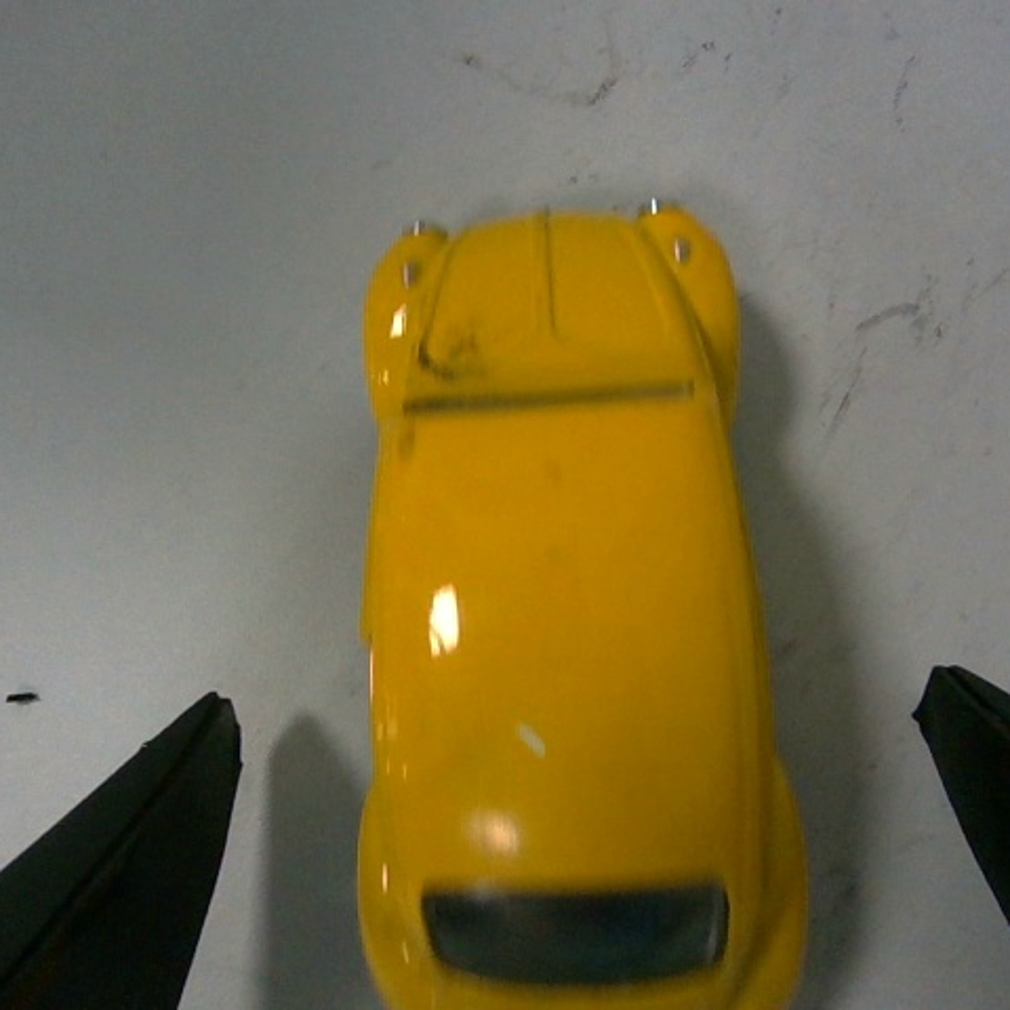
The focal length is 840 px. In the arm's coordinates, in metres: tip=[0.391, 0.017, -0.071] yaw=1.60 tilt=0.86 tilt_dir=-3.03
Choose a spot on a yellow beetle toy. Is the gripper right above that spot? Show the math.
Yellow beetle toy: at (552, 634)
Spot straight below the gripper: (544, 703)
Gap right in the image ≈ 0.000 m
Gap up in the image ≈ 0.003 m
Image right, in the arm's axes = (cos(yaw), sin(yaw)) = (cos(1.60), sin(1.60)) = (-0.029, 1.000)
Image up, in the arm's axes = (-sin(yaw), cos(yaw)) = (-1.000, -0.029)
Move = gap right × image right + gap up × image up = 0.000 × (-0.029, 1.000) + 0.003 × (-1.000, -0.029) = (-0.003, 0.000) m
Goal = tip + move = (0.391, 0.017) + (-0.003, 0.000) = (0.388, 0.017) m
Length of the move = √((-0.003)² + 0.000²) = 0.003 m
Lined up (within 0.02 m)? 0.003 < 0.02, so yes
